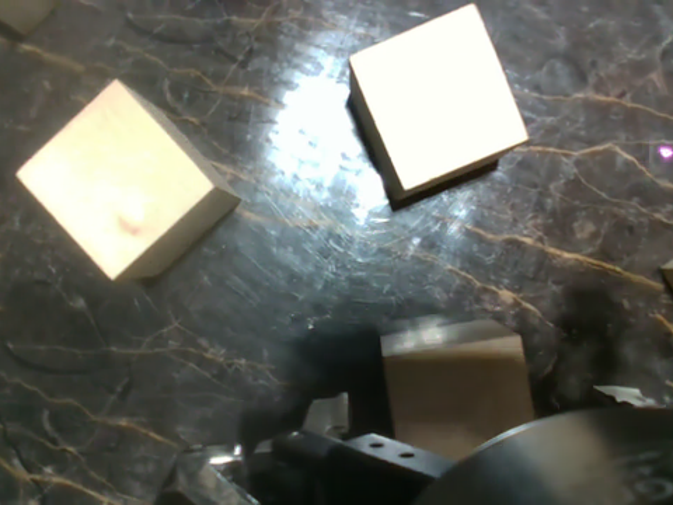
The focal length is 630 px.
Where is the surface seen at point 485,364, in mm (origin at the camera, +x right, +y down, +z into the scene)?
(50, 38, 213)

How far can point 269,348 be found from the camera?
268 mm

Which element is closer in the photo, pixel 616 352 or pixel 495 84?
pixel 495 84

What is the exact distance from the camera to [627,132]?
0.265 metres

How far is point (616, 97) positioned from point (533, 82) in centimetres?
3.5

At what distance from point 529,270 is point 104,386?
0.185 m

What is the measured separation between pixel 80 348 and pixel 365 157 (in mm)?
144

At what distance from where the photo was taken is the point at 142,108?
8.63 inches

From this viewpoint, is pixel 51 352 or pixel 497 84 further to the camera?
pixel 51 352

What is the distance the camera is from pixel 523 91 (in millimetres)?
266

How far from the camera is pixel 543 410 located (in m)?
0.265

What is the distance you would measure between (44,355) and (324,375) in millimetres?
118

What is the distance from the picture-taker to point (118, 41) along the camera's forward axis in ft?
0.887

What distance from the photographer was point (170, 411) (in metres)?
0.269

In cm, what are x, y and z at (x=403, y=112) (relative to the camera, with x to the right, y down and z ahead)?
(2.3, -4.8, 22.0)

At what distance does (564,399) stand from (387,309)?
0.273ft

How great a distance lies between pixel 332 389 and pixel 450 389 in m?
0.068

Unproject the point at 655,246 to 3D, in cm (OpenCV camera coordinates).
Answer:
(13.4, -0.3, 26.4)

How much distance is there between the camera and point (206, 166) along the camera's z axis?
24.6 cm

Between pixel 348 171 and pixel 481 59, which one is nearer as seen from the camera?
pixel 481 59

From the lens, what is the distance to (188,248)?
26.9cm
